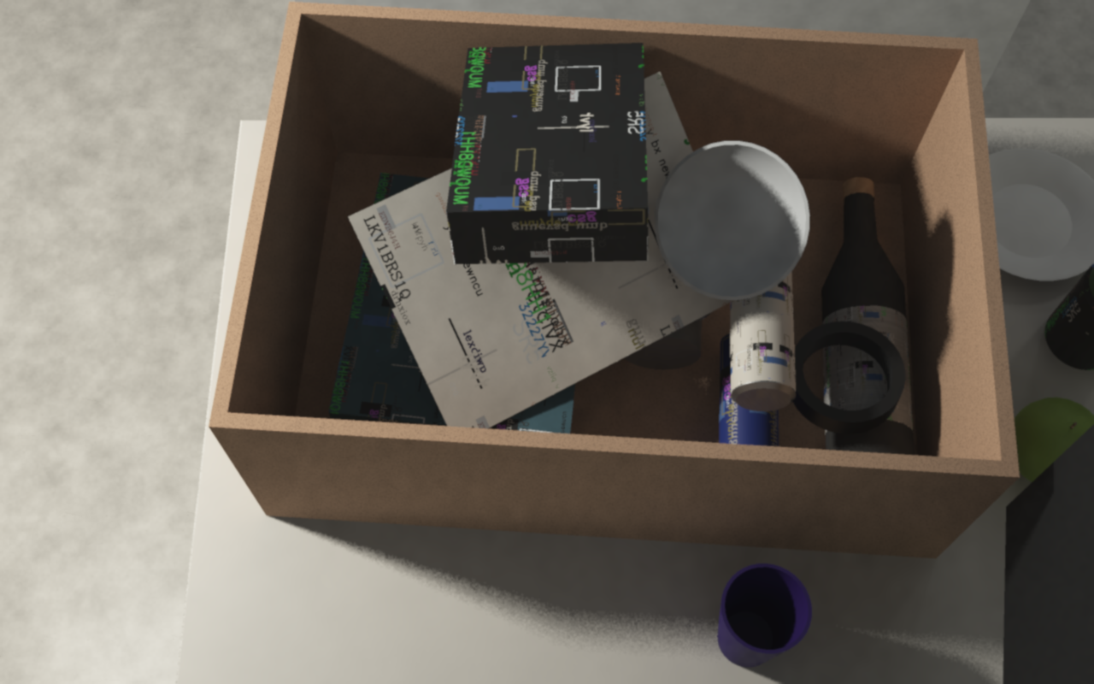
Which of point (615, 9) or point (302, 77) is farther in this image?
point (615, 9)

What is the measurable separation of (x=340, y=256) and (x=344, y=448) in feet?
1.09

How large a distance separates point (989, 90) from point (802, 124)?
1368 mm

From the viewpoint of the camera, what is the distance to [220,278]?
2.25 metres

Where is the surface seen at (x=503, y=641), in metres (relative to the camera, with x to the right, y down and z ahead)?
(-0.037, 0.259, 1.106)

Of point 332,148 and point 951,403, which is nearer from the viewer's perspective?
point 951,403

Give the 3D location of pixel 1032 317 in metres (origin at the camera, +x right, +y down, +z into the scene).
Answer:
(0.470, -0.024, 1.240)

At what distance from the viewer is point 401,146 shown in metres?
1.30

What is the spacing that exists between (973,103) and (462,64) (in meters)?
0.45

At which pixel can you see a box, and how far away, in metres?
[550, 156], 1.020 metres

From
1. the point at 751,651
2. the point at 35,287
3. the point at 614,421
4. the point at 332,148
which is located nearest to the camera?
the point at 751,651

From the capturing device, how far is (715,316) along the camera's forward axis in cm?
123.6

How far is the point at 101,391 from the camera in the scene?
2.15 m

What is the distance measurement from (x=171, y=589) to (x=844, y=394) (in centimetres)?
127.3

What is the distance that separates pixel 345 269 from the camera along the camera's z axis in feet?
4.12

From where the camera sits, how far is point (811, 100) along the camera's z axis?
1183 mm

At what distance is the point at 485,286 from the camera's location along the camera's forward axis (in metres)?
1.07

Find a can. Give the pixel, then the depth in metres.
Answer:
(763, 349), 1.052 metres

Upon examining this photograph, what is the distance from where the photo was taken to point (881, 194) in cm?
129.5
